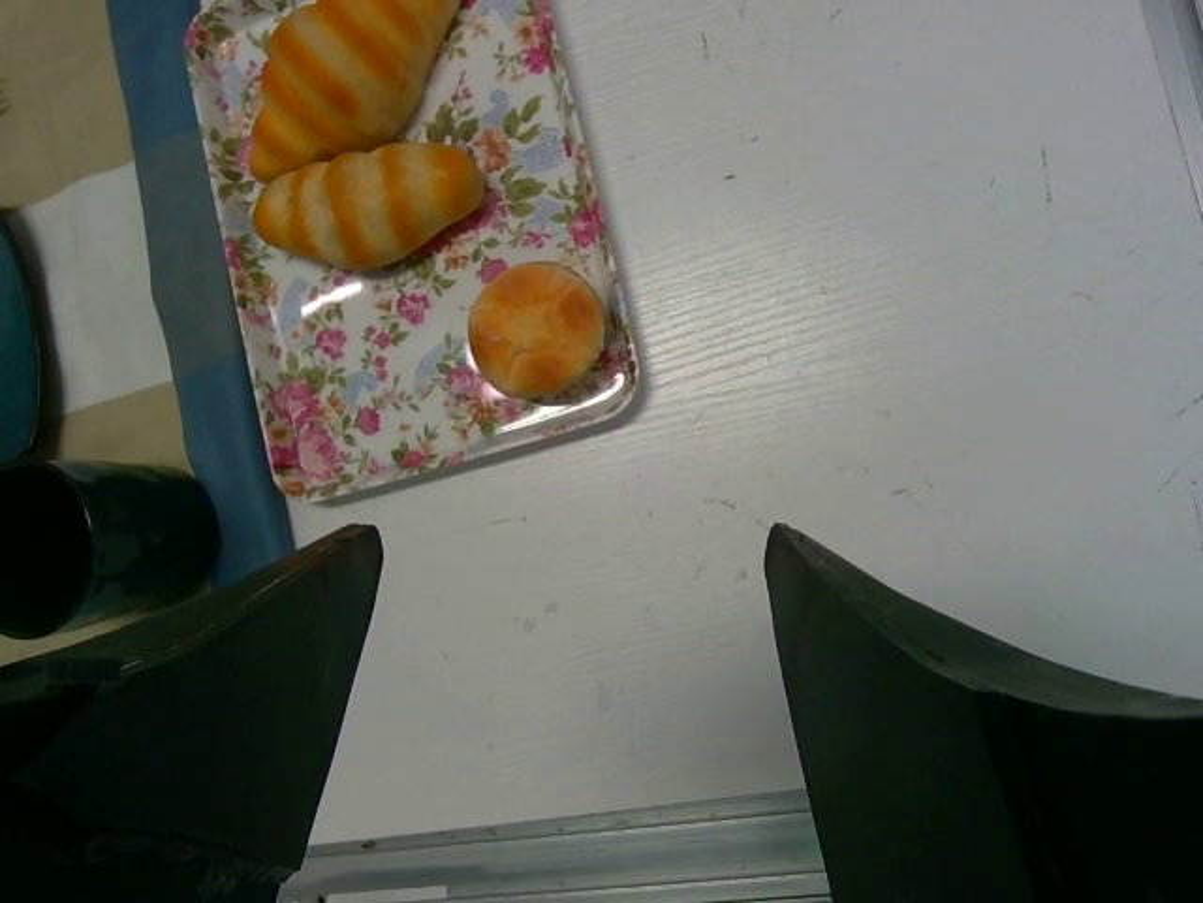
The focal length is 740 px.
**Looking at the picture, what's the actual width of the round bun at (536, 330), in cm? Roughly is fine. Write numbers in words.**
seven centimetres

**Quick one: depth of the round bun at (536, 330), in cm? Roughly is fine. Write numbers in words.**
thirty-five centimetres

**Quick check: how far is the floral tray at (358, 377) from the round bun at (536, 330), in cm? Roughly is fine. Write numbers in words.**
twelve centimetres

